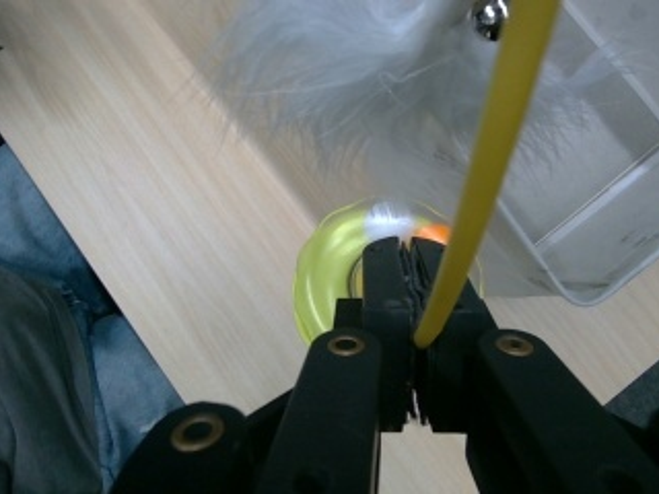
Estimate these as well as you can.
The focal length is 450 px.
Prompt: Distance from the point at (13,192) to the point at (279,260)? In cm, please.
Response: About 29.2 centimetres.

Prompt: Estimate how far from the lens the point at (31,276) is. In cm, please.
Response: About 48.5 centimetres.

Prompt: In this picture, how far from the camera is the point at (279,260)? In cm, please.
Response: About 44.8 centimetres.

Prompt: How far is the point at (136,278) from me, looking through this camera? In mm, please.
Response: About 456 millimetres.

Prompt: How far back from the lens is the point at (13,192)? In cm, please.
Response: About 49.3 centimetres.

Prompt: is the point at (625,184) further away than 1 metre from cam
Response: No.

